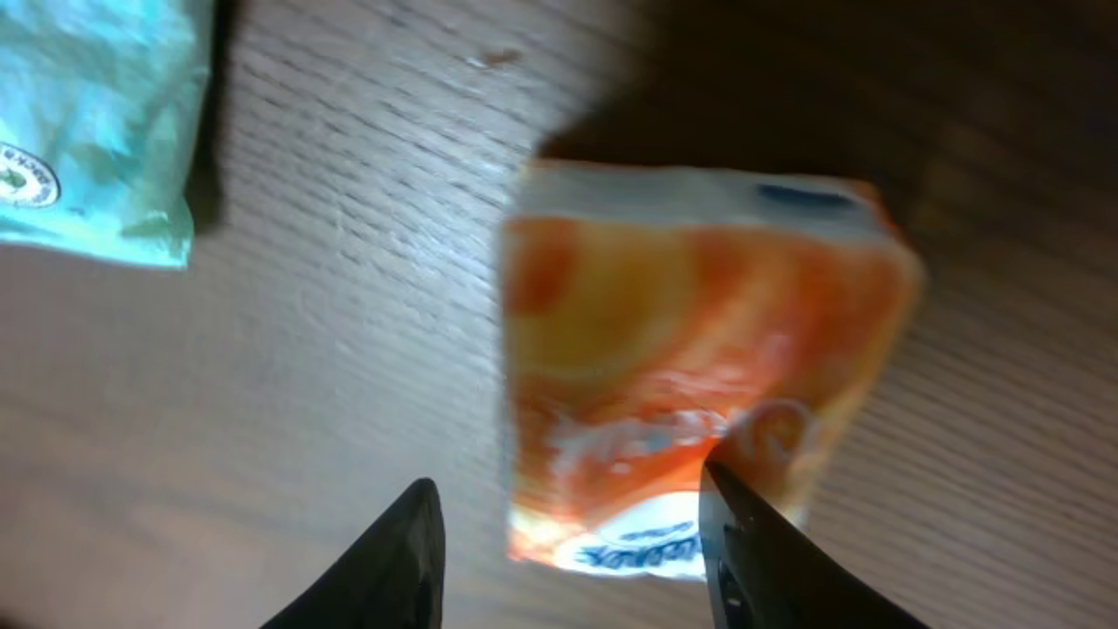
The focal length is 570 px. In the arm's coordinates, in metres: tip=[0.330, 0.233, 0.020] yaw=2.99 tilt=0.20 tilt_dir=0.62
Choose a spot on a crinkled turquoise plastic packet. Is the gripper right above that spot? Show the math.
Crinkled turquoise plastic packet: at (102, 58)
Spot straight below the gripper: (556, 500)
Error right in the image ≈ -0.060 m
Error up in the image ≈ 0.069 m
Image right, in the arm's axes = (cos(yaw), sin(yaw)) = (cos(2.99), sin(2.99)) = (-0.989, 0.151)
Image up, in the arm's axes = (-sin(yaw), cos(yaw)) = (-0.151, -0.989)
Move = error right * image right + error up * image up = -0.060 * (-0.989, 0.151) + 0.069 * (-0.151, -0.989) = (0.049, -0.077) m
Target = tip + move = (0.330, 0.233) + (0.049, -0.077) = (0.379, 0.156) m
Distance to move = sqrt(0.049^2 + (-0.077)^2) = 0.091 m
Lined up (within 0.02 m)? 0.091 >= 0.02, so no
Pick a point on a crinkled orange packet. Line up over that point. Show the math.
Crinkled orange packet: at (711, 287)
Spot straight below the gripper: (556, 500)
Error right in the image ≈ 0.020 m
Error up in the image ≈ 0.042 m
Image right, in the arm's axes = (cos(yaw), sin(yaw)) = (cos(2.99), sin(2.99)) = (-0.989, 0.151)
Image up, in the arm's axes = (-sin(yaw), cos(yaw)) = (-0.151, -0.989)
Move = error right * image right + error up * image up = 0.020 * (-0.989, 0.151) + 0.042 * (-0.151, -0.989) = (-0.026, -0.039) m
Target = tip + move = (0.330, 0.233) + (-0.026, -0.039) = (0.304, 0.194) m
Distance to move = sqrt((-0.026)^2 + (-0.039)^2) = 0.047 m
Lined up before the move (within 0.02 m)? 0.047 >= 0.02, so no
